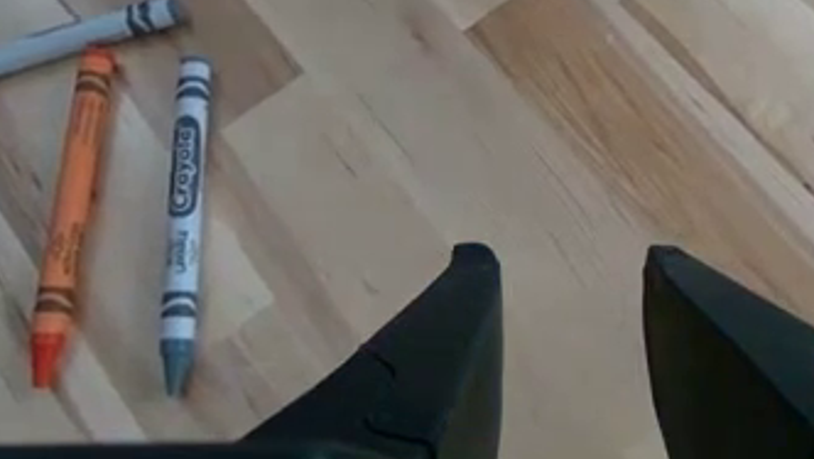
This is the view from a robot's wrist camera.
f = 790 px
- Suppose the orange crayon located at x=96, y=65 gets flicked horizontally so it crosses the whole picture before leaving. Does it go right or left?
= right
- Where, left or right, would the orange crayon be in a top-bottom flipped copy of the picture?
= left
